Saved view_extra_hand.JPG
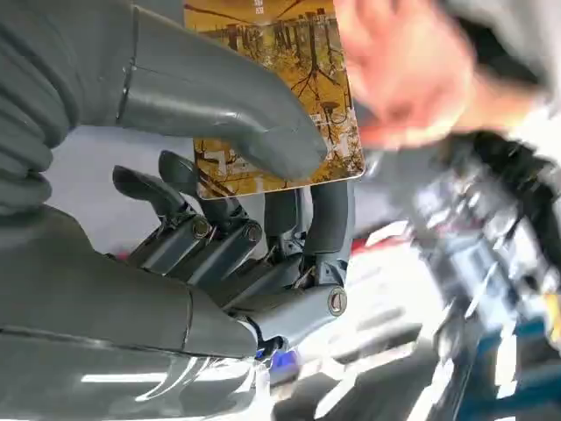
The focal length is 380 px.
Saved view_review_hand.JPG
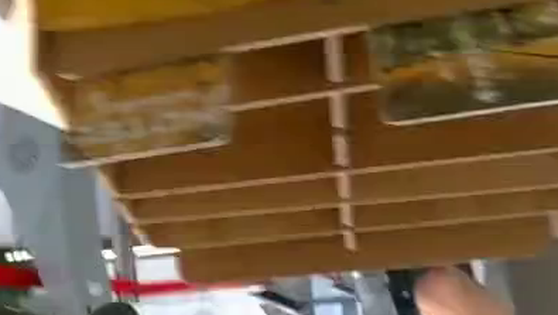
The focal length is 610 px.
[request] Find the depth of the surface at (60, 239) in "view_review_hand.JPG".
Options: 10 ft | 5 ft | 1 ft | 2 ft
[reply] 5 ft
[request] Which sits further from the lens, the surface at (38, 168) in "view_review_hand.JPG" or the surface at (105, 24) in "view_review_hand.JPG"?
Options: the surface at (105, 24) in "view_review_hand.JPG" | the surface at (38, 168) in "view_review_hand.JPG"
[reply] the surface at (38, 168) in "view_review_hand.JPG"
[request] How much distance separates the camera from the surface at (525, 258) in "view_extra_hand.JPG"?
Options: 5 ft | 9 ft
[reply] 5 ft
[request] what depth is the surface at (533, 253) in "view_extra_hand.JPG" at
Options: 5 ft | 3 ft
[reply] 5 ft
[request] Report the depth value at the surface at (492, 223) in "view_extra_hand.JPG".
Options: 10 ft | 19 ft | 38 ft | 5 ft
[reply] 5 ft
